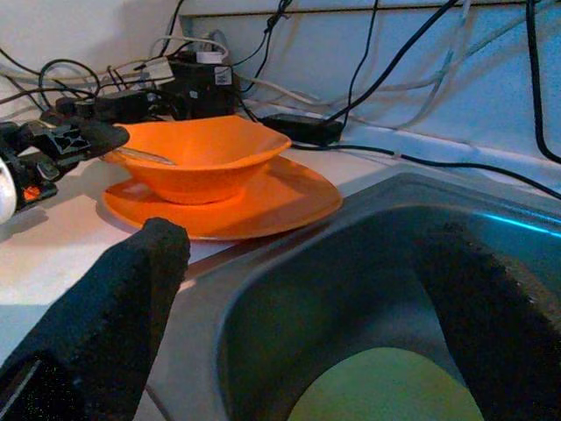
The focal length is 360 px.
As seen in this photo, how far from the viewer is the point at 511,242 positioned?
35.9 centimetres

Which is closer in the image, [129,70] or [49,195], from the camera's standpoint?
[49,195]

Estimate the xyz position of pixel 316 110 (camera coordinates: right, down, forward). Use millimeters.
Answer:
(63, -170, 610)

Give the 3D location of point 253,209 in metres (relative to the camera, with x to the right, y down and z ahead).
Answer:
(-0.026, 0.001, 0.349)

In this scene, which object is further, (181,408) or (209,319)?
(209,319)

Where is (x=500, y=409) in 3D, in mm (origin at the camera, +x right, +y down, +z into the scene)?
(44, 40, 69)

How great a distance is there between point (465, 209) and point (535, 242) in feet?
0.228

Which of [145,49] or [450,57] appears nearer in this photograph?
[450,57]

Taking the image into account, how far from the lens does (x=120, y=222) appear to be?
325 millimetres

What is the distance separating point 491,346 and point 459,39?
43.9cm

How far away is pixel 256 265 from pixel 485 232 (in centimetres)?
25.7

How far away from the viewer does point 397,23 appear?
45.4 centimetres

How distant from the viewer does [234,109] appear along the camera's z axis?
73.6cm

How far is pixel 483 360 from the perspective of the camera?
7.4 cm

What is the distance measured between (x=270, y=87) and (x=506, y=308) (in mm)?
662

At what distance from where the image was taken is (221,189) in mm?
335

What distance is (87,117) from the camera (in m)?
0.589

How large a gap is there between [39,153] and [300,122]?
1.299 feet

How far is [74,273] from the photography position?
256 millimetres

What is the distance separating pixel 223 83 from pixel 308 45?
0.200 m

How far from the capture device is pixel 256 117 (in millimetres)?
677

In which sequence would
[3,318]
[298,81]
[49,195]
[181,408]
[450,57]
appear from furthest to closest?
1. [298,81]
2. [450,57]
3. [49,195]
4. [3,318]
5. [181,408]

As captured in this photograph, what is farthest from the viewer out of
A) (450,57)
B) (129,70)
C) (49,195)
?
(129,70)
